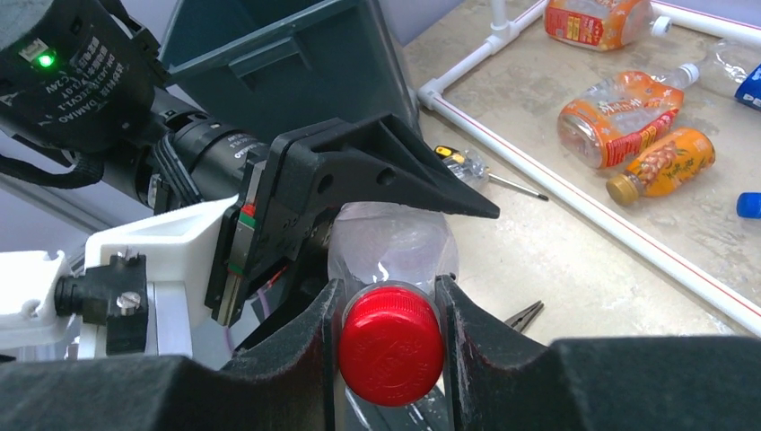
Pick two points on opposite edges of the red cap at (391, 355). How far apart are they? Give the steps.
Physical size ≈ 3.5 cm
Edges: (391, 285), (391, 406)
Size in the image = 406 - 285 = 121 px
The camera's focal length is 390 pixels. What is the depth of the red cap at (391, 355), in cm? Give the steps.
Distance = focal length × physical size / size in the image = 390 × 3.5 / 121 = 11.3 cm
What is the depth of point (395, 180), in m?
0.179
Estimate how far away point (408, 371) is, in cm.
11.1
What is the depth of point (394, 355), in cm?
11.1
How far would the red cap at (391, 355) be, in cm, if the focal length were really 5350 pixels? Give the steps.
Distance = focal length × physical size / size in the image = 5350 × 3.5 / 121 = 154.8 cm
